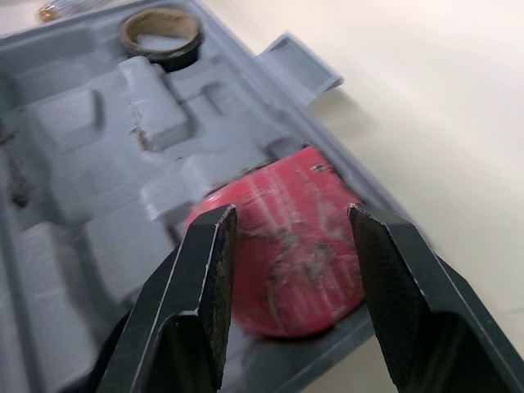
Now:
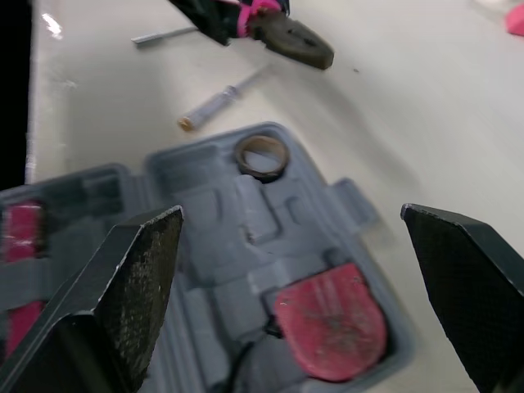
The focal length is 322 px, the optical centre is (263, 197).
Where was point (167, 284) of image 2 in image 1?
on the gripper
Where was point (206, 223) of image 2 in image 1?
[78, 135]
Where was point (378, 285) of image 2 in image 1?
[357, 173]
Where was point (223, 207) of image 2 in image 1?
[106, 110]
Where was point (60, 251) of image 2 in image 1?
out of view
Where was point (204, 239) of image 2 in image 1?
[73, 157]
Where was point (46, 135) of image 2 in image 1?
out of view
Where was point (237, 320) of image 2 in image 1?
[127, 268]
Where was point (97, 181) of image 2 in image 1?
out of view
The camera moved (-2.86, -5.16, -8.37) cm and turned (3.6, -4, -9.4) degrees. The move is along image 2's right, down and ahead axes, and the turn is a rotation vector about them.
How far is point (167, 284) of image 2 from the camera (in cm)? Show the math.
In image 1: it moves with the camera, so can't triangulate
Depth ≈ 8.6 cm
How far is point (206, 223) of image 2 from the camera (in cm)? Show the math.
In image 1: (78, 135)
Lens distortion: small
Corrected for the turn = (78, 135) rotated by (-3.6, 4, 9.4) degrees = (119, 131)
Shift in y = 131 - 223 = -92 px
Pixels from centre = 131 - 197 = -66 px
Depth = (focal length · move down - pixels from centre · move ahead) / shift = (322 · (-5.16) - (-66) · (-8.37)) / (-92) = (-1661.52 - 552.42) / (-92) = -2213.94 / (-92) = 24.1 cm
